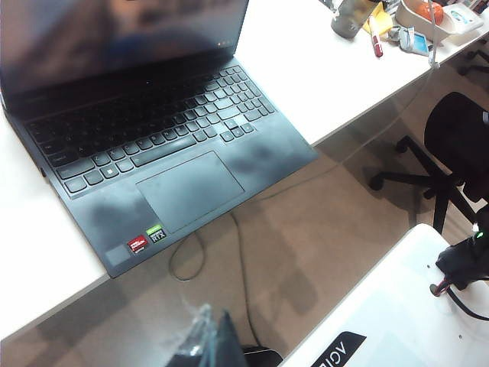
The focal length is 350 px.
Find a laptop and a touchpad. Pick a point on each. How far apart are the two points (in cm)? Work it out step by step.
Laptop: at (133, 107), depth ≈ 47.2 cm
Touchpad: at (192, 189), depth ≈ 44.1 cm
Offset across the image ≈ 14.0 cm
Depth offset = 47.2 - 44.1 = 3.1 cm
Straight-line distance = √(offset across the image² + depth offset²) = √(14.0² + 3.1²) = 14.3 cm
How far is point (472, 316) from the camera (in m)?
0.498
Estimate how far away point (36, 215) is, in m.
0.375
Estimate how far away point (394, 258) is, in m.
0.537
